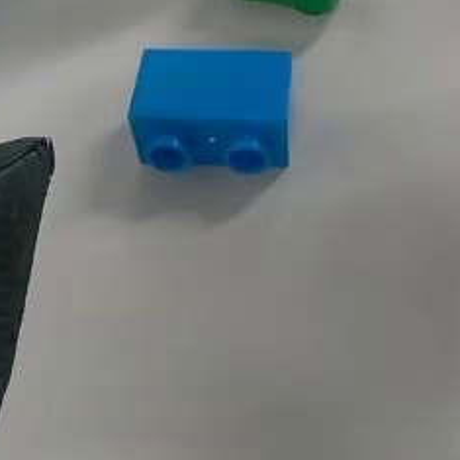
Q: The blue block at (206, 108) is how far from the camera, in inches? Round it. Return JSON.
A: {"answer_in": 6}
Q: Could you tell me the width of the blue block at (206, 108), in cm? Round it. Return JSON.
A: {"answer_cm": 3}
